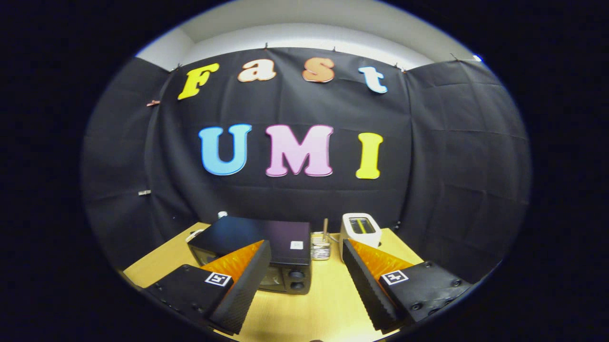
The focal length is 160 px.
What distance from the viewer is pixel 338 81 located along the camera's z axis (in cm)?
79.9

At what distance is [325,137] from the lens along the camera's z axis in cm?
85.1

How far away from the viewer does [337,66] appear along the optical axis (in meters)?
0.775

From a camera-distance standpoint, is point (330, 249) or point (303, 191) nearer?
point (330, 249)

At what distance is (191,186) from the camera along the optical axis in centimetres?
78.1

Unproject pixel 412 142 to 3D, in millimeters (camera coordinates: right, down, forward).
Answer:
(726, -279, 897)

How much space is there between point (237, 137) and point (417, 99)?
126.4 centimetres

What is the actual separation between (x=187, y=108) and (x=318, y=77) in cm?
92.4

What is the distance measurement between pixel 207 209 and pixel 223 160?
1.259 feet

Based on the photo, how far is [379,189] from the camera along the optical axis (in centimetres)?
92.7

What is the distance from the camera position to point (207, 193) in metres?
0.831

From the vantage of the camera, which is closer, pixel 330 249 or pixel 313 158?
pixel 330 249

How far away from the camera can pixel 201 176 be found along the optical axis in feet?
2.691

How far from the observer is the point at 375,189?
92.4cm

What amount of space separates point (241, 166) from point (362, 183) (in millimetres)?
725

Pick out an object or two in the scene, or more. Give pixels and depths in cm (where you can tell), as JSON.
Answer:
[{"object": "white slot toaster", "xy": [360, 229], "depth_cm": 50.0}, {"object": "wooden table", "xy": [314, 304]}, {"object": "black toaster oven", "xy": [254, 230]}, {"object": "small metal-mesh holder", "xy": [321, 247]}]

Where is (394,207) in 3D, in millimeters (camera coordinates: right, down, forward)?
(598, 246, 960)
